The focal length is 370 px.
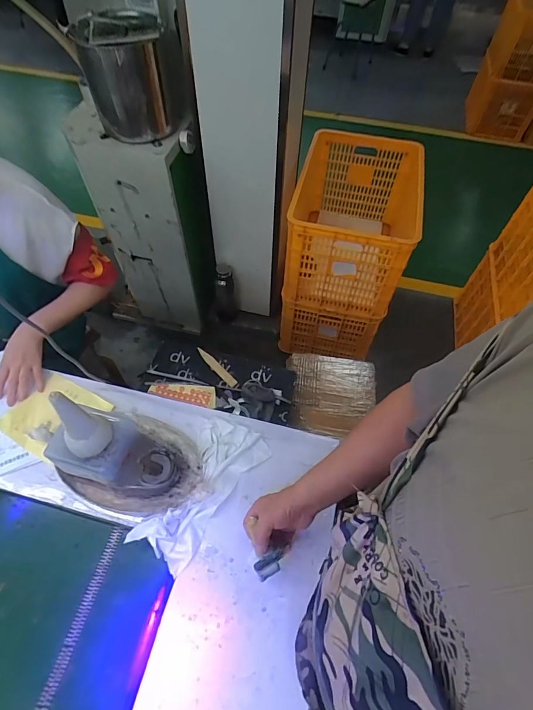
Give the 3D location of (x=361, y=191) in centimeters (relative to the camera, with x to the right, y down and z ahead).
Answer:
(44.5, -77.0, 176.0)

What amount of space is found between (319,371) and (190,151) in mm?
870

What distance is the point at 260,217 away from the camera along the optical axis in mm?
1672

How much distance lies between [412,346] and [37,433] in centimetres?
203.5

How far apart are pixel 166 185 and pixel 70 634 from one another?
1.214 metres

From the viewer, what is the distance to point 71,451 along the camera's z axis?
60.8cm

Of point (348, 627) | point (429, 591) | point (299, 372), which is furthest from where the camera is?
point (299, 372)

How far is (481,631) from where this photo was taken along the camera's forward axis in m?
0.197

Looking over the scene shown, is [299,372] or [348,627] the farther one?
[299,372]

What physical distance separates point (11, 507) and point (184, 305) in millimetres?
1236

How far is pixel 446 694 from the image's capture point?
8.55 inches

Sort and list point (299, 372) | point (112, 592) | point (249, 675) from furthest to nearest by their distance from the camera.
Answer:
point (299, 372), point (112, 592), point (249, 675)

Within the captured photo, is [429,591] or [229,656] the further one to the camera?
[229,656]

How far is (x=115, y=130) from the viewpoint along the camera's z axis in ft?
3.942

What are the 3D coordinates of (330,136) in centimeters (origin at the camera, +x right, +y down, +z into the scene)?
(27.0, -92.0, 157.3)

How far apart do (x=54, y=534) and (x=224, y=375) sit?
0.495m

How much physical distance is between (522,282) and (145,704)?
163.6 centimetres

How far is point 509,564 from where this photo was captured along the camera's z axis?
190 mm

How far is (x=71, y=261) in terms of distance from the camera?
34.78 inches

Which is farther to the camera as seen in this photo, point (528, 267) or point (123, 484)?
point (528, 267)

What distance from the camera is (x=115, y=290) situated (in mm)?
1991

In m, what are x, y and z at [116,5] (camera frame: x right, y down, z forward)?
(-0.478, -1.115, 1.191)

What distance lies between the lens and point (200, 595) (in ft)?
2.021
